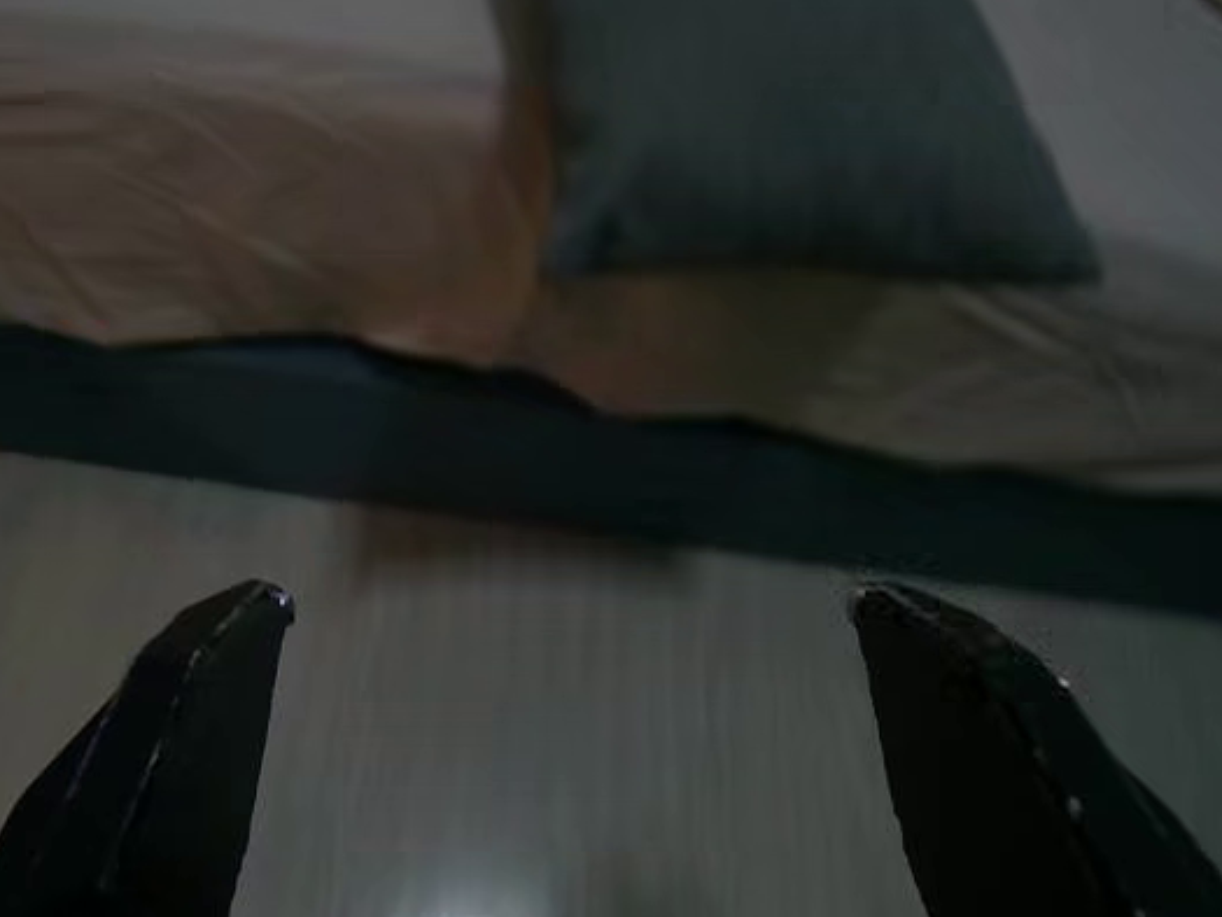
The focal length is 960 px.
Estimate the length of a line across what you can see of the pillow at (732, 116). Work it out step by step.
Physical size ≈ 22.3 cm
Edge pixels: (561, 115), (1028, 119)
Size in the image = √((1028 - 561)² + (119 - 115)²) = 467 px
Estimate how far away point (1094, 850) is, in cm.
6.7
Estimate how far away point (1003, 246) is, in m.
0.441
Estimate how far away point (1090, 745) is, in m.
0.074
